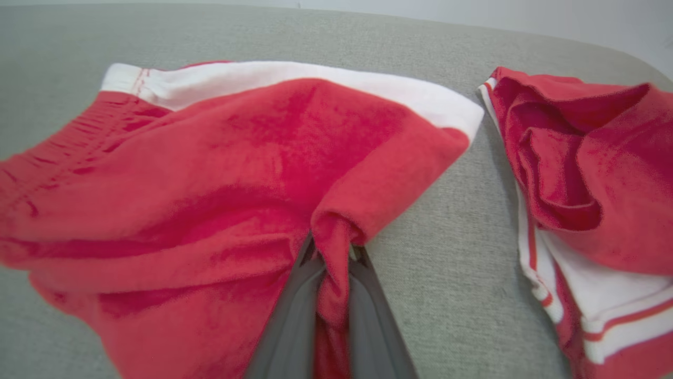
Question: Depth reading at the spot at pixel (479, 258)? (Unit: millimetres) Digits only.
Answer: 117

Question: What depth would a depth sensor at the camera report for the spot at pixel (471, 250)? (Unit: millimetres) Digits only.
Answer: 119

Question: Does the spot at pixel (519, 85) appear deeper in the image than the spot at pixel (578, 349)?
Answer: Yep.

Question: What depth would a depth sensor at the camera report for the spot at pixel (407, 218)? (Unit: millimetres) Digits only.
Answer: 126

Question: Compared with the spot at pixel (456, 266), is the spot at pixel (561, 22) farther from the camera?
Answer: Yep.

